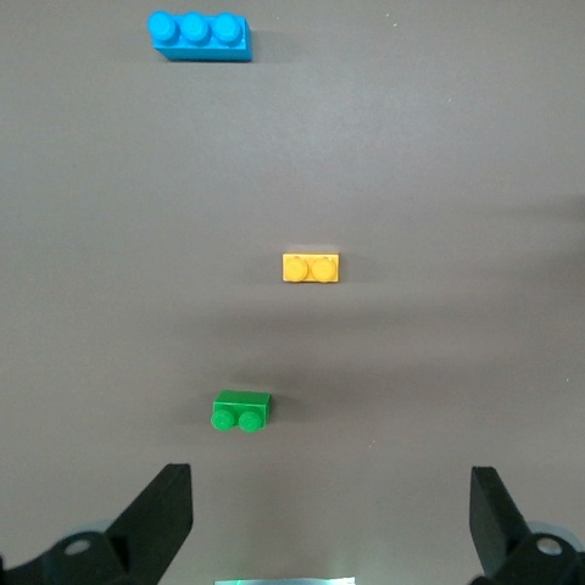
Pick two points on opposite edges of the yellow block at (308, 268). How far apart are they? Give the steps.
Physical size ≈ 6.1 cm
Edges: (283, 268), (338, 268)
Apparent size = 338 − 283 = 55 px
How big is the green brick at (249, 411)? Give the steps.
Physical size ≈ 6.4 cm
Edges: (214, 410), (269, 412)
Apparent size = √((269 − 214)² + (412 − 410)²) = 55 px
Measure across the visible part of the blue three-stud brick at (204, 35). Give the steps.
Physical size ≈ 9.9 cm
Edges: (151, 35), (251, 35)
Apparent size = 251 − 151 = 100 px
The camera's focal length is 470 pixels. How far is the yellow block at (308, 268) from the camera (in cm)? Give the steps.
Depth = focal length × physical size ÷ apparent size = 470 × 6.1 ÷ 55 = 52.1 cm
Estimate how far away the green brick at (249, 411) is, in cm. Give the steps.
Depth = focal length × physical size ÷ apparent size = 470 × 6.4 ÷ 55 = 54.7 cm
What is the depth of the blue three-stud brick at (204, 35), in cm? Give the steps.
Depth = focal length × physical size ÷ apparent size = 470 × 9.9 ÷ 100 = 46.5 cm
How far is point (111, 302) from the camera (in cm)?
57.0
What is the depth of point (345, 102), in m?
0.539
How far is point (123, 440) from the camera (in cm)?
60.7
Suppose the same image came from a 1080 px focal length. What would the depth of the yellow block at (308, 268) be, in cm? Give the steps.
Depth = focal length × physical size ÷ apparent size = 1080 × 6.1 ÷ 55 = 119.8 cm
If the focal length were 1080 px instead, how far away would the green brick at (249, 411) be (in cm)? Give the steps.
Depth = focal length × physical size ÷ apparent size = 1080 × 6.4 ÷ 55 = 125.7 cm
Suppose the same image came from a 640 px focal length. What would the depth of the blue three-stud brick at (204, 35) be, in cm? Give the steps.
Depth = focal length × physical size ÷ apparent size = 640 × 9.9 ÷ 100 = 63.4 cm
